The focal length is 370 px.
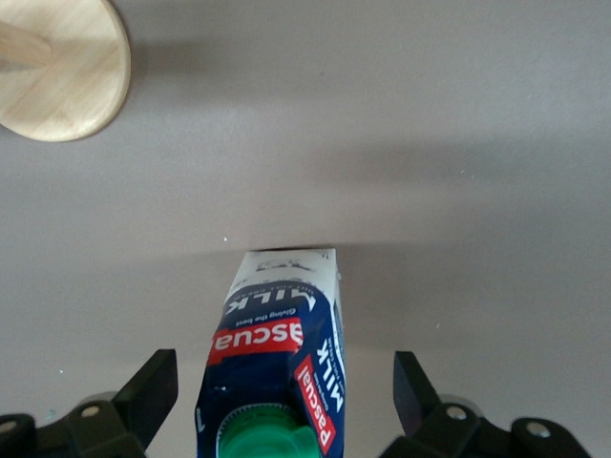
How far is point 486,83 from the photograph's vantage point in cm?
27.7

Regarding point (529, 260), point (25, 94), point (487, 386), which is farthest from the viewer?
point (487, 386)

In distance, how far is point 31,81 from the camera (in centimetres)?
27.1

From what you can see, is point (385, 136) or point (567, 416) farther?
point (567, 416)

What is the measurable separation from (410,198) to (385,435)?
0.761ft

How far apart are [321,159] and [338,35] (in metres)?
0.091

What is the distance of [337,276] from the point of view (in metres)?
0.312

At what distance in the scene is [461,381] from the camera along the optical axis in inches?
13.41

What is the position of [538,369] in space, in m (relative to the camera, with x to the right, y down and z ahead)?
(0.211, 0.126, 0.337)

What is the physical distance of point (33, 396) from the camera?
0.351 metres

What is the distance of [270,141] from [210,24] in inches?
3.72

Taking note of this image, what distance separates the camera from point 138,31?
10.70 inches

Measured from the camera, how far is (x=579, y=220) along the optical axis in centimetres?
30.2

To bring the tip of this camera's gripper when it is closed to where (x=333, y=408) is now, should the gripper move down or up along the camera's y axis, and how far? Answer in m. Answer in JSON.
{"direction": "down", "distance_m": 0.026}

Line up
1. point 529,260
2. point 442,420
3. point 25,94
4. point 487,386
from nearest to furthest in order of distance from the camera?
point 442,420 → point 25,94 → point 529,260 → point 487,386

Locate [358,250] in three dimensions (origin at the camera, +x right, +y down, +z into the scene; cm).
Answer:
(4.2, 1.5, 31.1)

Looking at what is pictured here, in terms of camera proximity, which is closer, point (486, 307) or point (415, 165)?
point (415, 165)

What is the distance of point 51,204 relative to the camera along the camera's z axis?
30.5 centimetres

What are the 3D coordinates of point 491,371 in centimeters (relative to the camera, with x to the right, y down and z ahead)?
(16.8, 12.7, 33.8)

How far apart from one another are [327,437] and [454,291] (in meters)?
0.205

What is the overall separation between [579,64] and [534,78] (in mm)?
34

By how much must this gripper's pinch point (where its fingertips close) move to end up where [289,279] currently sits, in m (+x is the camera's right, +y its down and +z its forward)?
(0.000, -0.036, 0.044)

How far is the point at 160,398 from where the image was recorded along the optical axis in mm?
136

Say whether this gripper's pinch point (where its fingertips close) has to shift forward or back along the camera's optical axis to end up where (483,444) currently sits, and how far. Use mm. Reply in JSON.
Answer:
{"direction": "back", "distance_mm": 66}

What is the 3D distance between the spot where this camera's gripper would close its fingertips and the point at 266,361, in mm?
28

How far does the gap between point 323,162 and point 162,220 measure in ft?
0.463

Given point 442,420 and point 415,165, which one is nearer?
point 442,420
